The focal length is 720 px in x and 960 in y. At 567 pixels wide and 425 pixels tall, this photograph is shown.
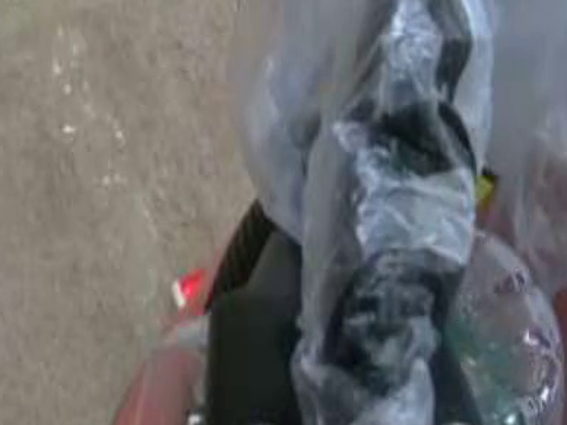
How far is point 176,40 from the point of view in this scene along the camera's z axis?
0.619m

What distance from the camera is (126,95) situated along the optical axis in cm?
57.7

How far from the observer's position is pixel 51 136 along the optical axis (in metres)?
0.535

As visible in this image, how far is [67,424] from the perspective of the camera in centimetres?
46.4

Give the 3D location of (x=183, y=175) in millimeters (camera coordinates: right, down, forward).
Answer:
(-81, -22, 573)

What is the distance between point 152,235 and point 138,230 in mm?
12

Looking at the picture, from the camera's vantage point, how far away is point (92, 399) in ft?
1.565

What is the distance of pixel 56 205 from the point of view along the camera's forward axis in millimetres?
516

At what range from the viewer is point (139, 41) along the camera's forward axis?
23.67 inches

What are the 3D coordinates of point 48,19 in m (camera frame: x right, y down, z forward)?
(-0.188, -0.115, 0.570)

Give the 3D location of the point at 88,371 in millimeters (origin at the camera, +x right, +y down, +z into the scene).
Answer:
(-134, 82, 482)

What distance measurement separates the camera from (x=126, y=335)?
504 millimetres

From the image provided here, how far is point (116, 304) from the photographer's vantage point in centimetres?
50.9
